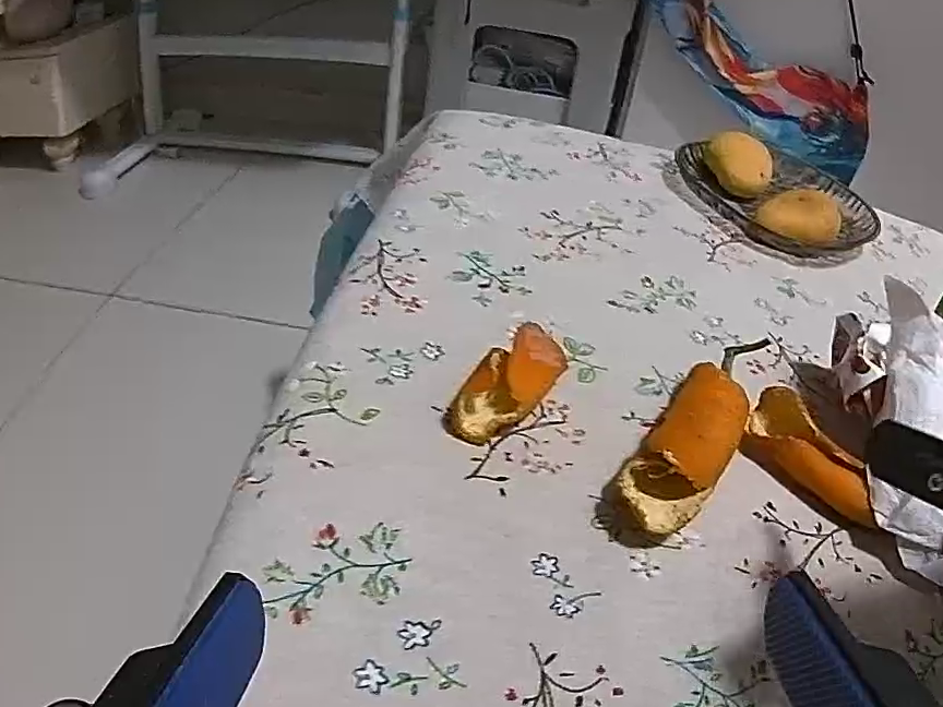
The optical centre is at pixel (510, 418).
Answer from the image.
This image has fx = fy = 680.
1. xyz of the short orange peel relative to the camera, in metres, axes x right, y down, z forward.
(-0.002, -0.003, 0.233)
